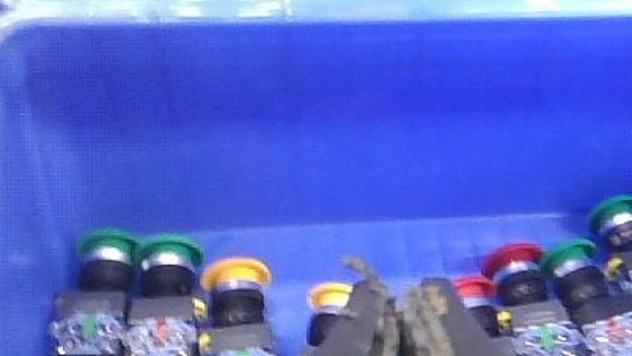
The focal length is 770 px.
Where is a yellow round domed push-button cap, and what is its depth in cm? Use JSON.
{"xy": [236, 268], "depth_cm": 42.9}
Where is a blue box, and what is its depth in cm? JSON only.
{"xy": [412, 147], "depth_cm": 45.6}
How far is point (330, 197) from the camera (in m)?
0.477
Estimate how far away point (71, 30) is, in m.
0.374
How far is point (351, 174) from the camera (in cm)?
46.5
